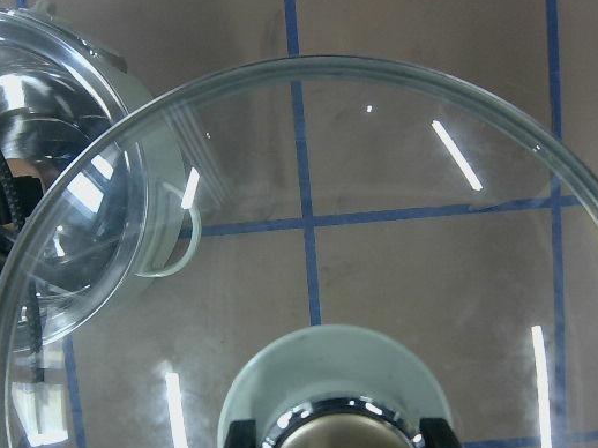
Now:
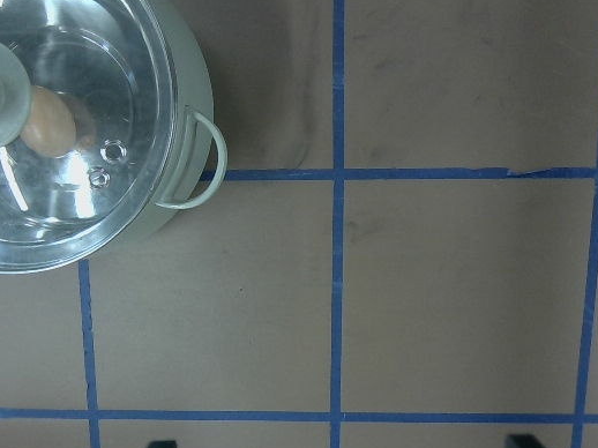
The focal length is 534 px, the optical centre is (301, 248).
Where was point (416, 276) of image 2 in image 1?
[391, 313]
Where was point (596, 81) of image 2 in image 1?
[542, 116]
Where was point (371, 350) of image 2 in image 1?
hidden
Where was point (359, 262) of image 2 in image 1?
[336, 305]
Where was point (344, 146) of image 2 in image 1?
[311, 195]
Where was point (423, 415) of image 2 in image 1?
hidden
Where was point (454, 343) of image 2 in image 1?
[434, 374]
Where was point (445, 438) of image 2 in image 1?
out of view
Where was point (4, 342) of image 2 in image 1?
out of view
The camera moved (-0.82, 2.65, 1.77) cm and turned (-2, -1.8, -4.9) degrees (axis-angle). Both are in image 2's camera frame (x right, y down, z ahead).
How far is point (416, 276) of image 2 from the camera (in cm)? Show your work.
Same point in image 1: (391, 313)
Lens distortion: small
With the camera's turn undone = (391, 313) rotated by (2, 1.8, 4.9) degrees = (403, 303)
Disparity in y = 303 - 276 = 27 px
Pixels from centre = 303 - 248 = 55 px
Depth = (focal length * move down - pixels from centre * move ahead) / disparity = (534 * 2.65 - 55 * 1.77) / 27 = (1415.1 - 97.35) / 27 = 1317.75 / 27 = 48.8 cm
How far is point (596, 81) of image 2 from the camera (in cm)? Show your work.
Same point in image 1: (542, 116)
Lens distortion: small
With the camera's turn undone = (542, 116) rotated by (2, 1.8, 4.9) degrees = (576, 116)
Disparity in y = 116 - 81 = 35 px
Pixels from centre = 116 - 248 = -132 px
Depth = (focal length * move down - pixels from centre * move ahead) / disparity = (534 * 2.65 - (-132) * 1.77) / 35 = (1415.1 - (-233.64)) / 35 = 1648.74 / 35 = 47.1 cm
